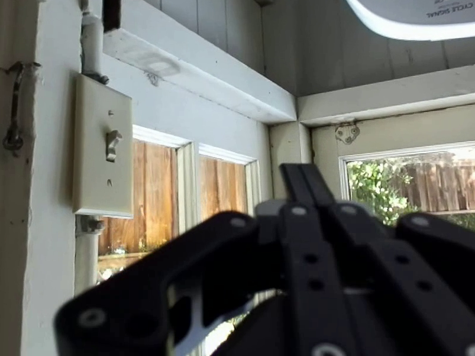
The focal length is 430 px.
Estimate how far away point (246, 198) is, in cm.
71.7
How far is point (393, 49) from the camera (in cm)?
73.3
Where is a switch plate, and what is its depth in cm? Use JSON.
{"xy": [102, 179], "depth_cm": 35.2}
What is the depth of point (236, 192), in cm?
71.1
